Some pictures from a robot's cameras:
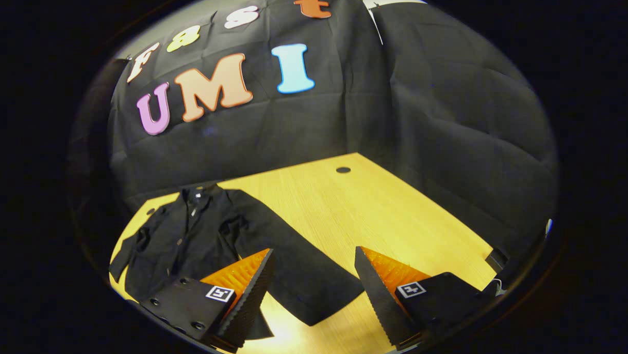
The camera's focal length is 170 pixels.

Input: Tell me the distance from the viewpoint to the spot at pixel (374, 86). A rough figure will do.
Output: 70 centimetres.
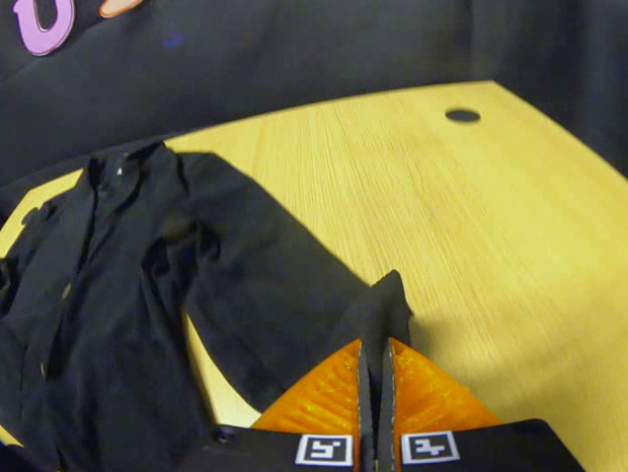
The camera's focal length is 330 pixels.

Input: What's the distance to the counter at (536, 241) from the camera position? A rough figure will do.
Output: 24 centimetres.
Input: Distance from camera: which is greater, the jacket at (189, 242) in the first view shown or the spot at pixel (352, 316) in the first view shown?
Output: The jacket at (189, 242) in the first view shown.
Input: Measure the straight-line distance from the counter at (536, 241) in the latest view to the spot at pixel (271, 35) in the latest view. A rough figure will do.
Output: 60 centimetres.
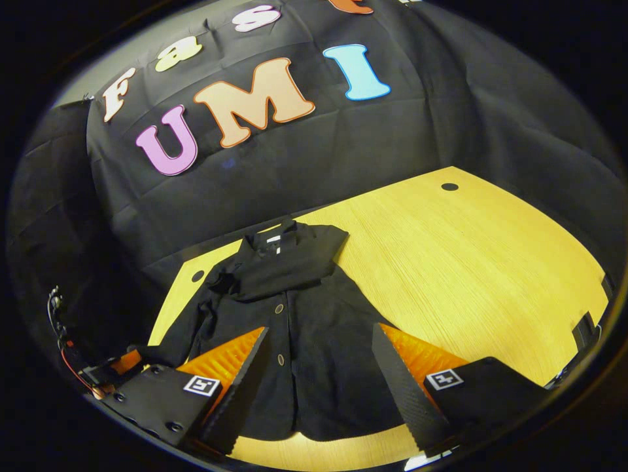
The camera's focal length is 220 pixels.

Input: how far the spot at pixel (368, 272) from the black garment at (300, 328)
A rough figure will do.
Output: 17 centimetres.
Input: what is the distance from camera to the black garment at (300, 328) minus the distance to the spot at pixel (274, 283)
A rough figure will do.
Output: -9 centimetres.
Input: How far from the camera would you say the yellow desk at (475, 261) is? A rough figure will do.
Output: 31 centimetres.
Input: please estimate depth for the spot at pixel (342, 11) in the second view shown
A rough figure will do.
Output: 49 centimetres.
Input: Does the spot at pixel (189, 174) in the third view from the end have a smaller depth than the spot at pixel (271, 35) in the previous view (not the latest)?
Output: No.
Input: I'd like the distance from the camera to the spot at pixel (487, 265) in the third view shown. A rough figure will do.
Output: 30 centimetres.
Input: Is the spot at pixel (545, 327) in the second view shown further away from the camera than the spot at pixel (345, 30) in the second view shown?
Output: No.
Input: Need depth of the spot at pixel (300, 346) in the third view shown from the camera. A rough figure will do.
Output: 29 centimetres.
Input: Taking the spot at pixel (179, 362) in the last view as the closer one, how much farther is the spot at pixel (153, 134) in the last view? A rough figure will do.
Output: 29 centimetres.
